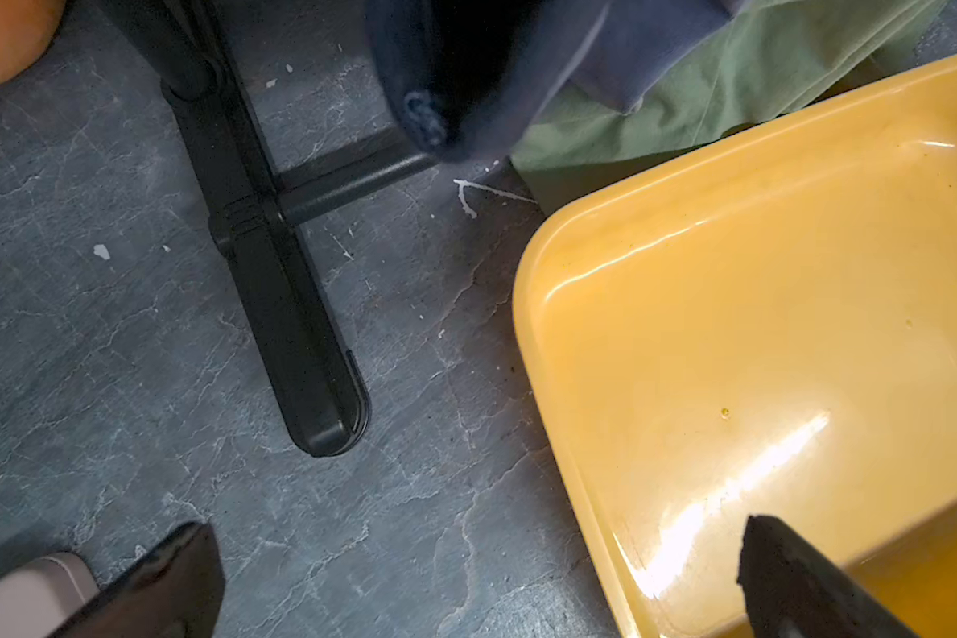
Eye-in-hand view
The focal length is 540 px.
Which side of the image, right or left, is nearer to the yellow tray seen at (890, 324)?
Right
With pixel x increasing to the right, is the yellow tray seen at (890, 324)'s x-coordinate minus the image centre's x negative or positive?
Positive
